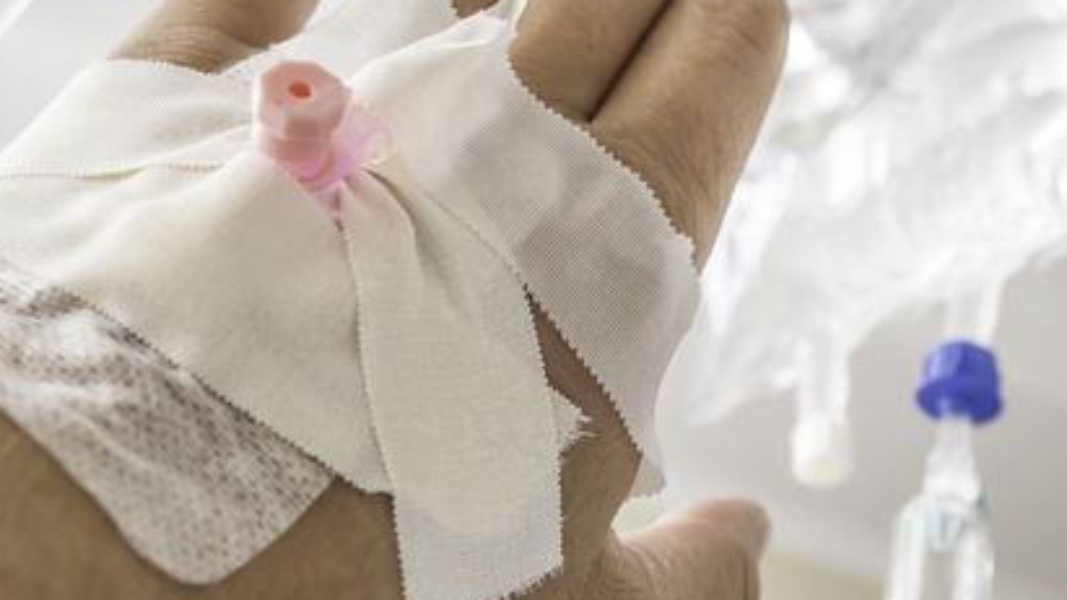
Prompt: What's the depth to the blue plastic cap @ <961, 383>?
Response: 423 mm

Prompt: Check which of pixel <229, 471> and pixel <1042, 185> is farther from the camera.
Response: pixel <1042, 185>

Prompt: Does the camera see pixel <356, 112> from a shorter distance than pixel <863, 564>?
Response: yes

Prompt: Compute the depth of the pink cannula cap @ <297, 112> in camera coordinates.
Response: 305 mm

